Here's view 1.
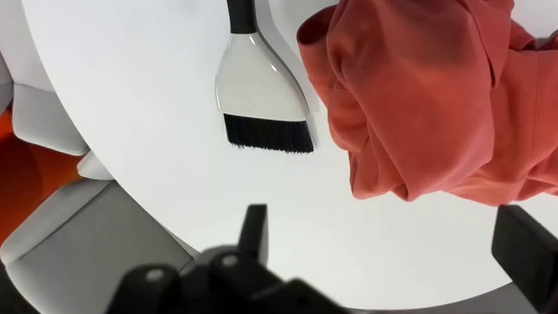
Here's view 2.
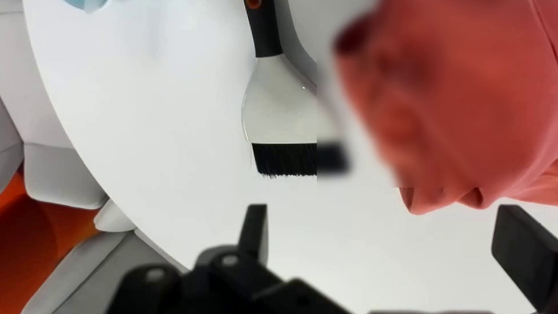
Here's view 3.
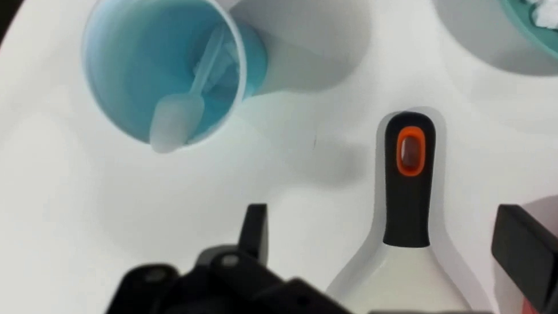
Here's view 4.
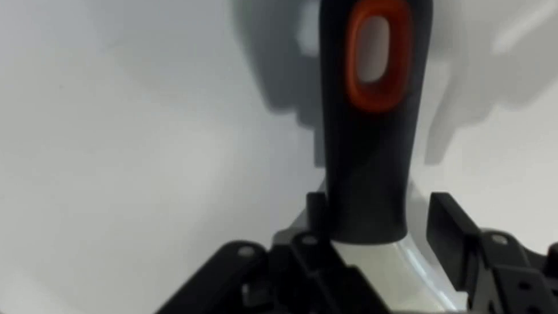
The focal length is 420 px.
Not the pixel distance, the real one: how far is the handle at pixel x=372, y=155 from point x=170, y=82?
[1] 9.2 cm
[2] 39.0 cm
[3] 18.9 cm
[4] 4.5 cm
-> [1]
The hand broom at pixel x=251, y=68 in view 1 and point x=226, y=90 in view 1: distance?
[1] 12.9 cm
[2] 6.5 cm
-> [2]
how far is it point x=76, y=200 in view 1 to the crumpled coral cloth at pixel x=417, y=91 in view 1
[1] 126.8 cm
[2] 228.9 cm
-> [1]
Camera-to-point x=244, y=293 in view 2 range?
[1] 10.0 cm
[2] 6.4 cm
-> [1]
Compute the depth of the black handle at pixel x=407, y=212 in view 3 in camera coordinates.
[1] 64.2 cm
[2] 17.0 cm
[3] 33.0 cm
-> [3]
